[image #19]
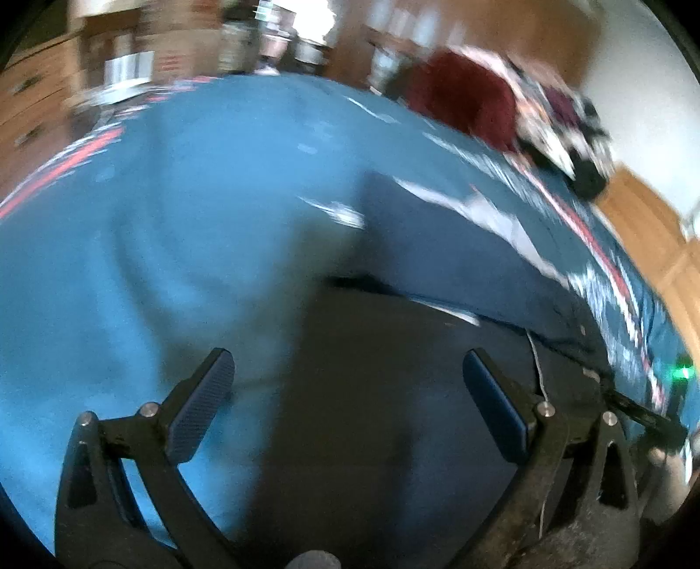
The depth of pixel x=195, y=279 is 167 millimetres.
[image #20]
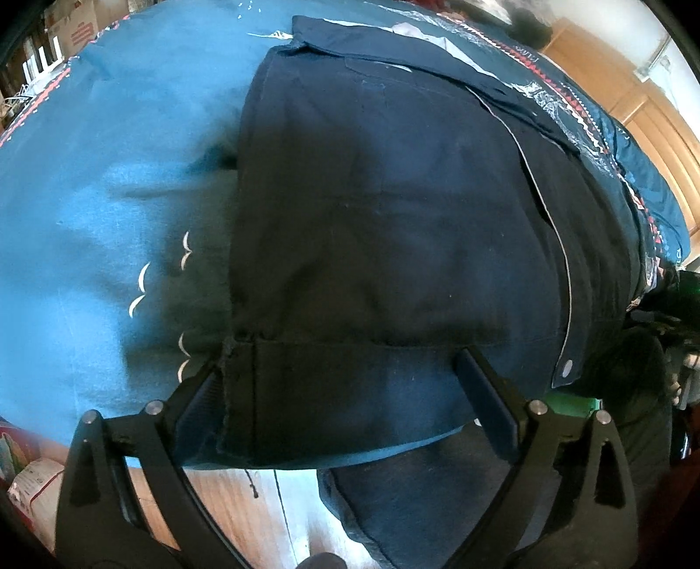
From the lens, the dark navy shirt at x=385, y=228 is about 121 millimetres away.
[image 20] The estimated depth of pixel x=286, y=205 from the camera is 111 millimetres.
